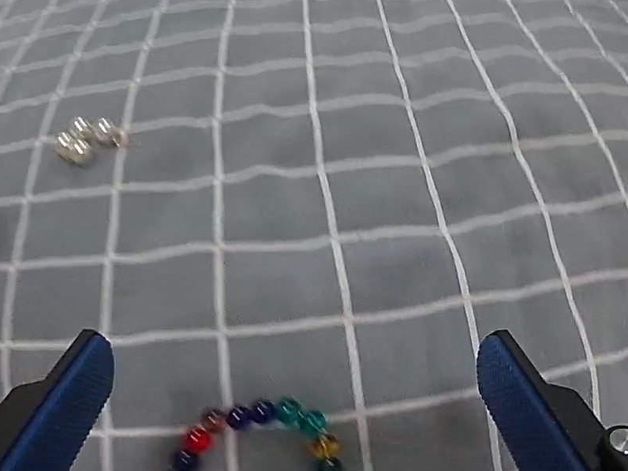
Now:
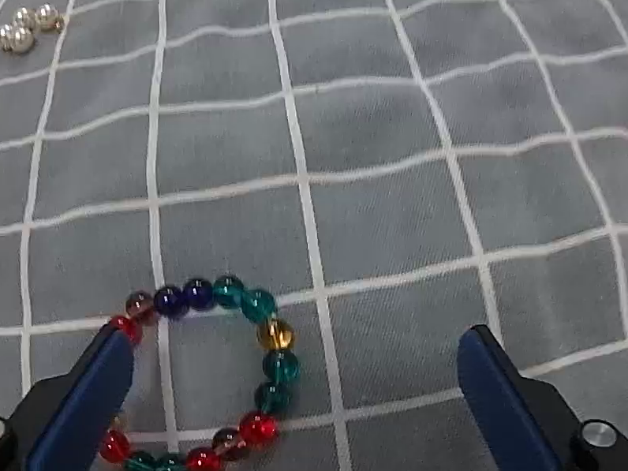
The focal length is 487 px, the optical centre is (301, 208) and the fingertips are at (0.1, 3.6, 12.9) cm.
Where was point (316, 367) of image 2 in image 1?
[356, 470]
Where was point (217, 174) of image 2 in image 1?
[277, 312]
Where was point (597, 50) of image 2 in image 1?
[594, 198]
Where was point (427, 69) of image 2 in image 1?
[450, 218]
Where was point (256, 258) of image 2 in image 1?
[309, 385]
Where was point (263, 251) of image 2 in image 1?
[315, 380]
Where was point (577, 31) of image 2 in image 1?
[579, 180]
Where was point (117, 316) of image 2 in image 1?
[192, 427]
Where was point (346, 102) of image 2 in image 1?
[384, 252]
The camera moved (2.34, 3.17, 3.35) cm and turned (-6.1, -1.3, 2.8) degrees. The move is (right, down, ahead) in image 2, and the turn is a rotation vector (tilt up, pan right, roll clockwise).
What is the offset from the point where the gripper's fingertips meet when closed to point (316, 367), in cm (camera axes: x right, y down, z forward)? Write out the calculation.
Same point in image 1: (356, 470)
Lens distortion: too large to triangulate
Estimated depth ≈ 13.2 cm
Right of the camera ≈ 0.4 cm
Down from the camera ≈ 4.5 cm
From the fingertips = (right, down, depth) − fingertips = (0.4, 4.5, 13.2) − (0.1, 3.6, 12.9) = (0.3, 0.9, 0.3) cm
Would closing now pinch that exact spot? yes
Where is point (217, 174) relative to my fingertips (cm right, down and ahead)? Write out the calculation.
Same point in image 1: (277, 312)
Lens distortion: small
With the camera's turn undone = (277, 312) rotated by (6.1, 1.3, -2.8) degrees = (292, 260)
Disparity in y = 260 − 174 = 86 px
Pixels from centre = 260 − 208 = 52 px
Depth = (focal length × move down − pixels from centre × move ahead) / disparity = (487 × 3.17 − 52 × 3.35) / 86 = (1543.79 − 174.2) / 86 = 1369.59 / 86 = 15.9 cm
Right of the camera = (x − centre x) × depth / focal length = (217 − 301) × 15.9 / 487 = -2.7 cm
Down from the camera = (y − centre y) × depth / focal length = (174 − 208) × 15.9 / 487 = -1.1 cm
From the fingertips = (right, down, depth) − fingertips = (-2.7, -1.1, 15.9) − (0.1, 3.6, 12.9) = (-2.8, -4.7, 3.0) cm
Would closing now pinch that exact spot? no
